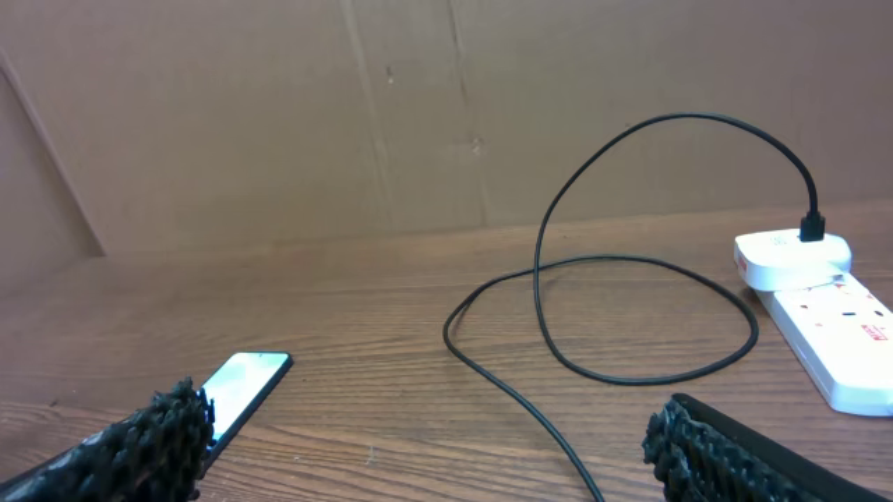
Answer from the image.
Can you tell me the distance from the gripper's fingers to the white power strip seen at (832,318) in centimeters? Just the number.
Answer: 35.5
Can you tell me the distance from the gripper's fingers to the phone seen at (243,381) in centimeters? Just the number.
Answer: 39.1
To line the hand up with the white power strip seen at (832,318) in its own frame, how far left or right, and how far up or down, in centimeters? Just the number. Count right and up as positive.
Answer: (27.4, -10.6)
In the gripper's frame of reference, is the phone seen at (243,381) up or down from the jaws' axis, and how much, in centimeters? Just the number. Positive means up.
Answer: -21.9
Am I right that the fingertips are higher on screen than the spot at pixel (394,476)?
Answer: yes
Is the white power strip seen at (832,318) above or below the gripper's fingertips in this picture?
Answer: above
